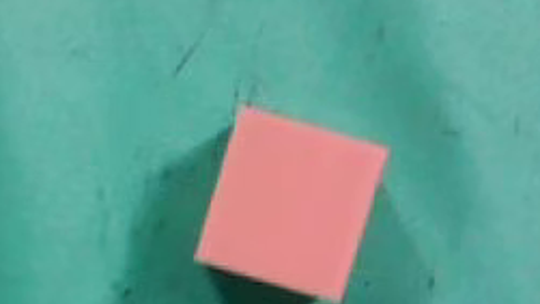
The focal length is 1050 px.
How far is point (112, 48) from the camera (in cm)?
24.1
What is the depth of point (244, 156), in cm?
21.0
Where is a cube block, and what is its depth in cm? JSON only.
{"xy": [289, 203], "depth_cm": 21.0}
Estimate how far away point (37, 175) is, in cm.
24.4
